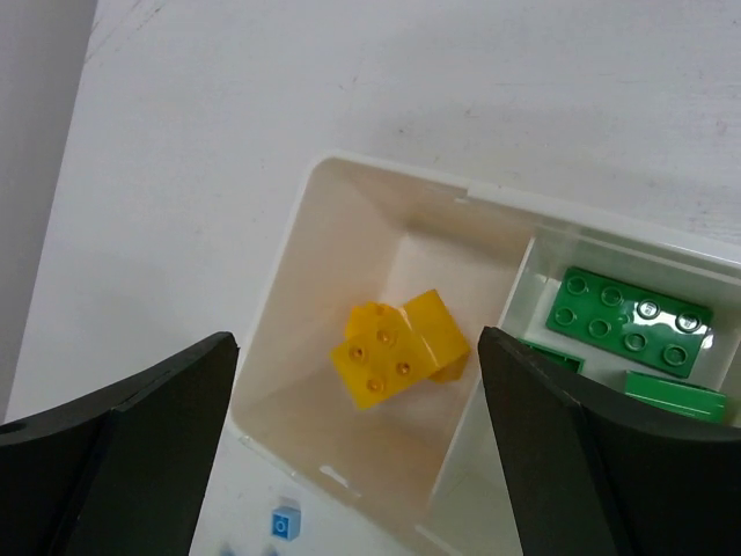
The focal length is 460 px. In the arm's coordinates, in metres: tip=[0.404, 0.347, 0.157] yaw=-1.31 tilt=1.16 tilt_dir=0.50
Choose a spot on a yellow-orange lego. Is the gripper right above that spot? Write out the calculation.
Yellow-orange lego: pixel (395, 348)
Where the gripper would land: (455, 355)
Gap right in the image ≈ -0.032 m
Gap up in the image ≈ 0.005 m
Image right, in the arm's axes = (cos(yaw), sin(yaw)) = (cos(-1.31), sin(-1.31)) = (0.258, -0.966)
Image up, in the arm's axes = (-sin(yaw), cos(yaw)) = (0.966, 0.258)
Move = gap right · image right + gap up · image up = -0.032 · (0.258, -0.966) + 0.005 · (0.966, 0.258) = (-0.003, 0.032) m
Target = tip + move = (0.404, 0.347) + (-0.003, 0.032) = (0.401, 0.379) m
Length of the move = √((-0.003)² + 0.032²) = 0.032 m
Lined up (within 0.02 m)? 0.032 ≥ 0.02, so no
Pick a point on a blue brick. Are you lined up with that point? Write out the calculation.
Blue brick: pixel (286, 518)
Where the gripper would land: (455, 355)
Gap right in the image ≈ -0.130 m
Gap up in the image ≈ -0.098 m
Image right, in the arm's axes = (cos(yaw), sin(yaw)) = (cos(-1.31), sin(-1.31)) = (0.258, -0.966)
Image up, in the arm's axes = (-sin(yaw), cos(yaw)) = (0.966, 0.258)
Move = gap right · image right + gap up · image up = -0.130 · (0.258, -0.966) + (-0.098) · (0.966, 0.258) = (-0.128, 0.100) m
Target = tip + move = (0.404, 0.347) + (-0.128, 0.100) = (0.276, 0.447) m
Length of the move = √((-0.128)² + 0.100²) = 0.162 m
Lined up (within 0.02 m)? 0.162 ≥ 0.02, so no
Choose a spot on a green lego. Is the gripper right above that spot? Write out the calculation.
Green lego: pixel (657, 330)
Where the gripper would land: (455, 355)
Gap right in the image ≈ 0.090 m
Gap up in the image ≈ 0.007 m
Image right, in the arm's axes = (cos(yaw), sin(yaw)) = (cos(-1.31), sin(-1.31)) = (0.258, -0.966)
Image up, in the arm's axes = (-sin(yaw), cos(yaw)) = (0.966, 0.258)
Move = gap right · image right + gap up · image up = 0.090 · (0.258, -0.966) + 0.007 · (0.966, 0.258) = (0.030, -0.085) m
Target = tip + move = (0.404, 0.347) + (0.030, -0.085) = (0.434, 0.262) m
Length of the move = √(0.030² + (-0.085)²) = 0.090 m
Lined up (within 0.02 m)? 0.090 ≥ 0.02, so no
